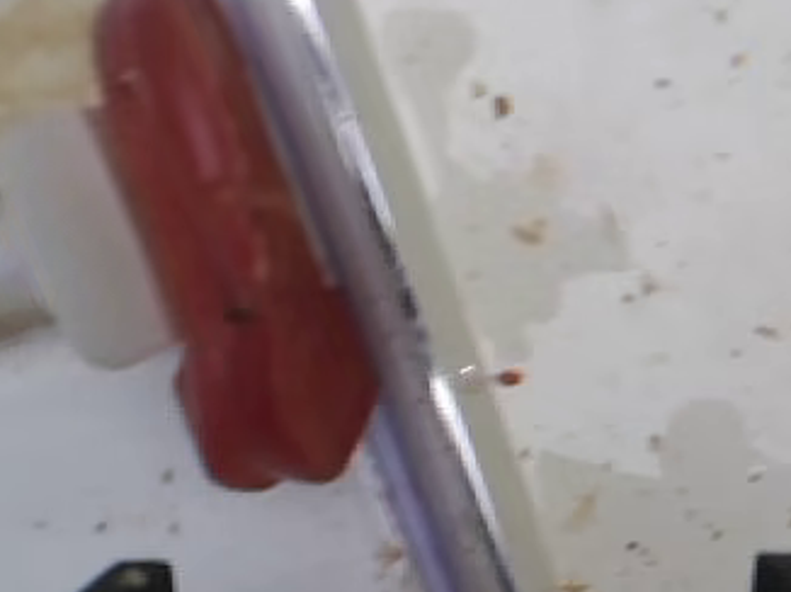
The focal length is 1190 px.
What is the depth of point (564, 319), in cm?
23.7
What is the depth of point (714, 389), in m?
0.243
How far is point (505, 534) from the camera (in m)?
0.247
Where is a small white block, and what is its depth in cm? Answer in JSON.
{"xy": [95, 268], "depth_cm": 18.5}
